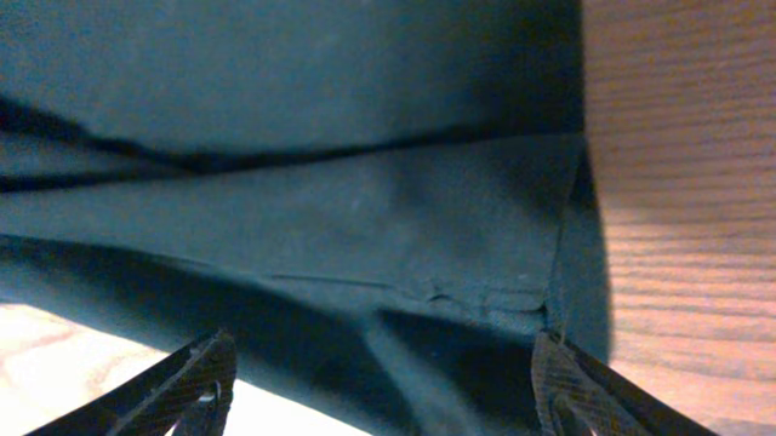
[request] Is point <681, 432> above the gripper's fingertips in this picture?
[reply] No.
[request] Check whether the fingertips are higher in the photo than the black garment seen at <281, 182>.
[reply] No.
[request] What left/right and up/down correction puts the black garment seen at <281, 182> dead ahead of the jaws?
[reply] Left: 5 cm, up: 1 cm.
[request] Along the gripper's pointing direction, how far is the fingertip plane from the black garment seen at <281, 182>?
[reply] 9 cm.
